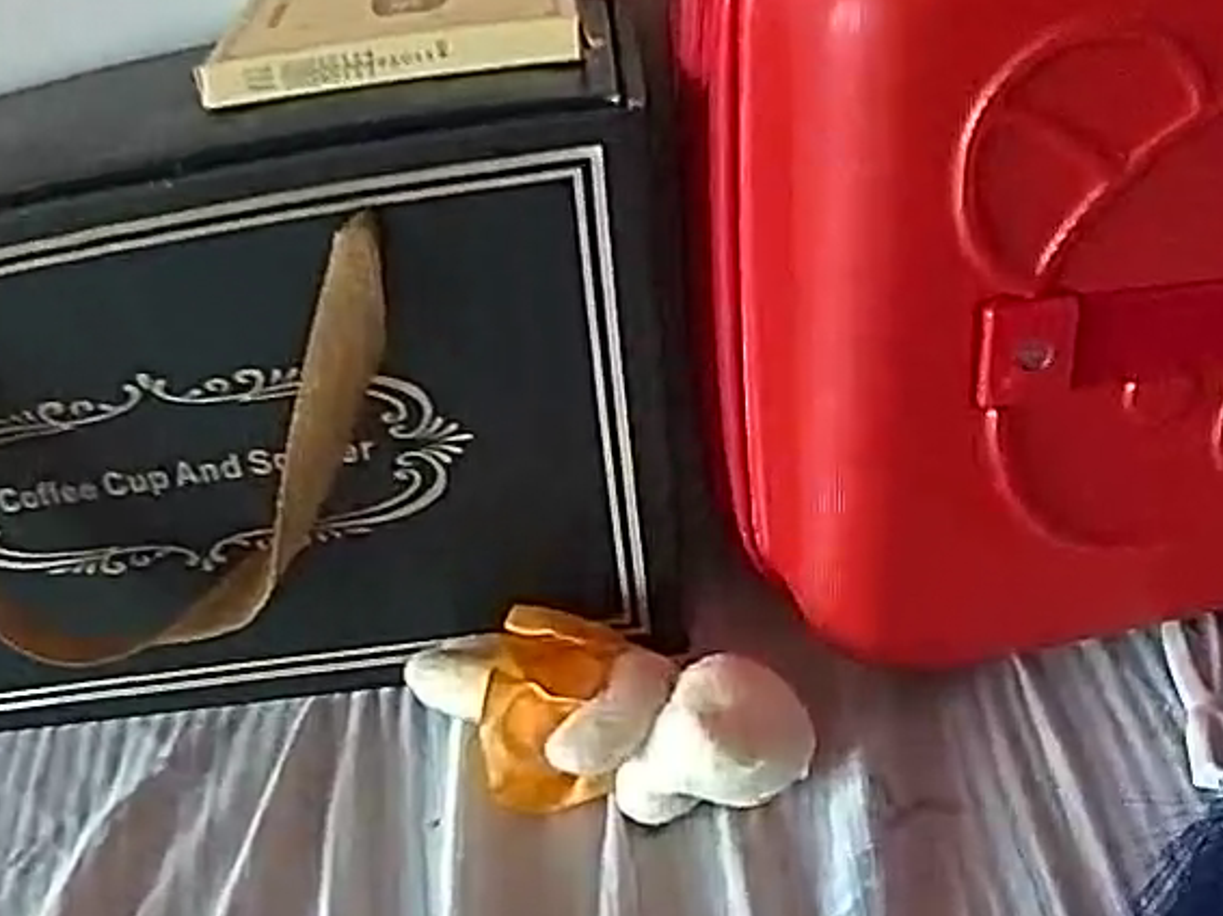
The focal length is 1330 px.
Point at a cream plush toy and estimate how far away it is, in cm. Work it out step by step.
Pixel: (575, 709)
Opposite edges: (405, 678), (802, 773)
Span in the image = √((802 − 405)² + (773 − 678)²) = 408 px
Real span ≈ 11.4 cm
Depth = focal length × real span ÷ span in the image = 1330 × 11.4 ÷ 408 = 37.2 cm
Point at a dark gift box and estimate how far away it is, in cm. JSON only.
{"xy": [35, 357], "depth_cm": 30.3}
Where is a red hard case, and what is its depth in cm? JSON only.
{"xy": [1176, 201], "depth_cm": 29.7}
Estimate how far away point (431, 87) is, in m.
0.30
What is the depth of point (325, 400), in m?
0.32
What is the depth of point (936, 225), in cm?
28.6
